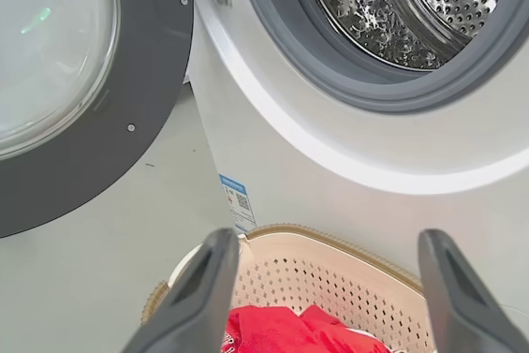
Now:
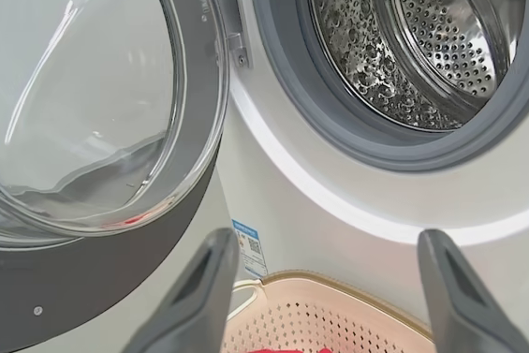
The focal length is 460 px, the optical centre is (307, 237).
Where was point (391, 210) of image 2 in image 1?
[381, 156]
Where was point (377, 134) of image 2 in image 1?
[365, 72]
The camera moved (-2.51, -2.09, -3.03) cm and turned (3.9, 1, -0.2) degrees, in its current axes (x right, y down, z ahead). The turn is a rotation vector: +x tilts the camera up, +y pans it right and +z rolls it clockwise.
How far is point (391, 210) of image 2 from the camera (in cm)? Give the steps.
Same point in image 1: (381, 156)
Lens distortion: small
With the camera's turn undone = (381, 156) rotated by (-3.9, -1, 0.2) degrees = (372, 188)
Shift in y = 188 − 210 = -22 px
Pixels from centre = 188 − 237 = -49 px
Depth = (focal length × move down − pixels from centre × move ahead) ÷ shift = (460 × (-2.09) − (-49) × (-3.03)) ÷ (-22) = (-961.4 − 148.47) ÷ (-22) = -1109.87 ÷ (-22) = 50.4 cm
